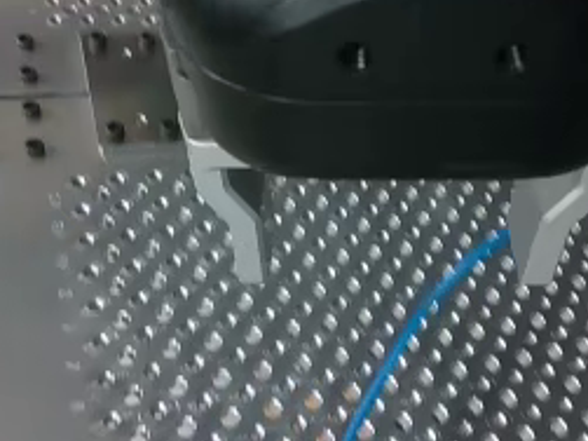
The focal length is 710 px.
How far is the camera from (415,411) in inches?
13.52

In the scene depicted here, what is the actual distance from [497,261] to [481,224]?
29 millimetres

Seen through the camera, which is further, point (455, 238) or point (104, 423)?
point (455, 238)

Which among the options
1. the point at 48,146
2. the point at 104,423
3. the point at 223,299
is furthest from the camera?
the point at 48,146

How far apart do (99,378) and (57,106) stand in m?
0.176

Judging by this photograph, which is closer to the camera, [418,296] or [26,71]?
[418,296]

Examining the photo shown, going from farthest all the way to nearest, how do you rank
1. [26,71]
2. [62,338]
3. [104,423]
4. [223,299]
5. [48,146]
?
1. [26,71]
2. [48,146]
3. [223,299]
4. [62,338]
5. [104,423]

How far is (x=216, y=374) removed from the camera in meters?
0.339

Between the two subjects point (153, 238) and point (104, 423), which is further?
point (153, 238)

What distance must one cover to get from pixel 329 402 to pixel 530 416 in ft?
0.350

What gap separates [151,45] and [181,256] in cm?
16.2

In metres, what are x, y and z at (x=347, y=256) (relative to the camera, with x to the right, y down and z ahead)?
(0.030, 0.020, 0.398)

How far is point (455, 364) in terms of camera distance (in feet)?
1.199

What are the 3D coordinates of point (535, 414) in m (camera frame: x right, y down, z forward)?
(0.124, 0.099, 0.357)

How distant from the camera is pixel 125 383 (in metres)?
0.328

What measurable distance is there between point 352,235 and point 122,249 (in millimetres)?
126

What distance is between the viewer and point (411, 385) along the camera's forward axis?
1.155 ft

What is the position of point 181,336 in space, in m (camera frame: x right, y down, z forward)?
(-0.054, 0.056, 0.347)

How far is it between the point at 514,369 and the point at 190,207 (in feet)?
0.640

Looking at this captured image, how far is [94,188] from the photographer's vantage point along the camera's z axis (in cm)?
39.3

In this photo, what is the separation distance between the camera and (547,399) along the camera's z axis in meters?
0.360

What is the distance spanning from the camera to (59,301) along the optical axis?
0.348m

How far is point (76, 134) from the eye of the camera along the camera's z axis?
0.415m
